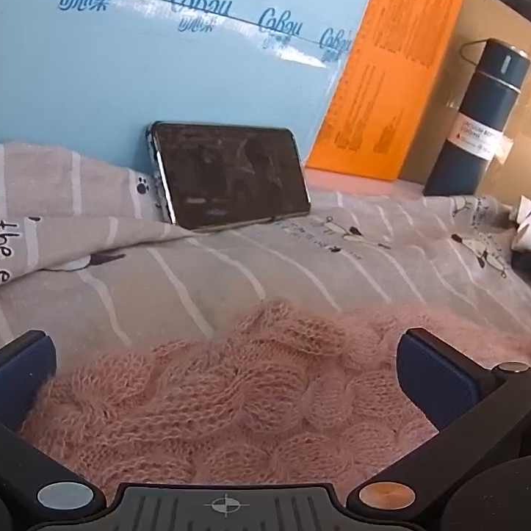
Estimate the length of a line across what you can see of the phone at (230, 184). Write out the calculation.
Actual size ≈ 7.4 cm
Edge pixels: (220, 124), (237, 226)
Apparent size = √((237 − 220)² + (226 − 124)²) = 103 px
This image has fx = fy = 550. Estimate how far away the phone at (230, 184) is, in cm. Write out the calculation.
Depth = focal length × actual size ÷ apparent size = 550 × 7.4 ÷ 103 = 39.5 cm
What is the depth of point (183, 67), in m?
0.341
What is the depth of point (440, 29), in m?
0.592
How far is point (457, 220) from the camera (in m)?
0.575
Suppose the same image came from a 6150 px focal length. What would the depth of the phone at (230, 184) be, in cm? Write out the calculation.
Depth = focal length × actual size ÷ apparent size = 6150 × 7.4 ÷ 103 = 441.8 cm
